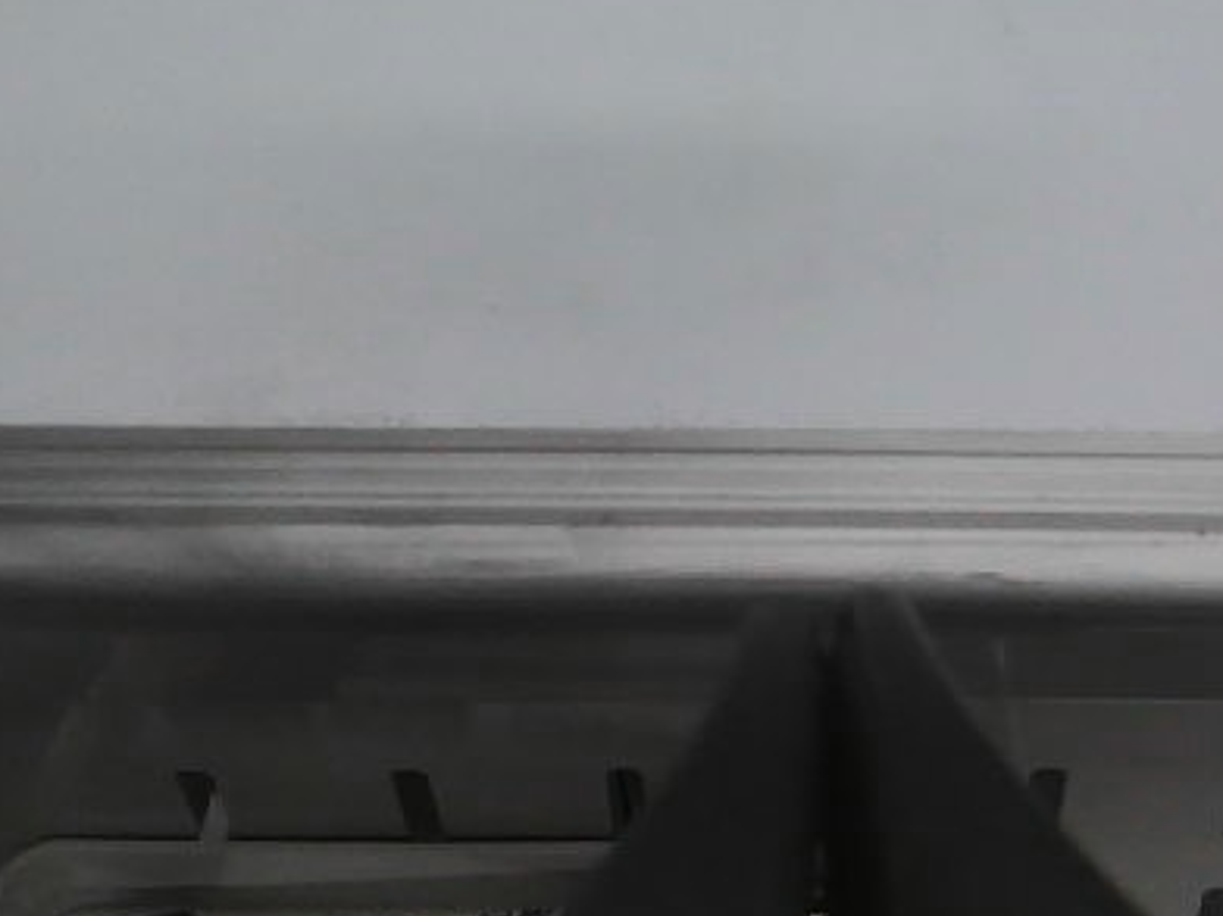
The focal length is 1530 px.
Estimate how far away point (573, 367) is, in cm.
19.5
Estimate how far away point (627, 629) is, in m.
0.228
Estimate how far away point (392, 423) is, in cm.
19.4
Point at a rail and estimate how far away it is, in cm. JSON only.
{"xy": [830, 489], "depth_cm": 19.5}
